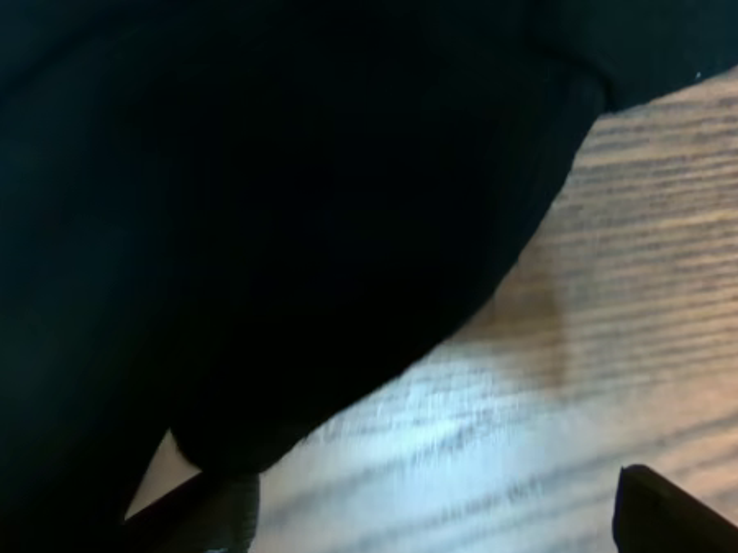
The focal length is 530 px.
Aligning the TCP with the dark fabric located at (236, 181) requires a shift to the left.
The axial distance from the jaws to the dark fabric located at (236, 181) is 1.3 cm.
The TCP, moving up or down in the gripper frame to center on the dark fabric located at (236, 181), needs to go 5.2 cm up.
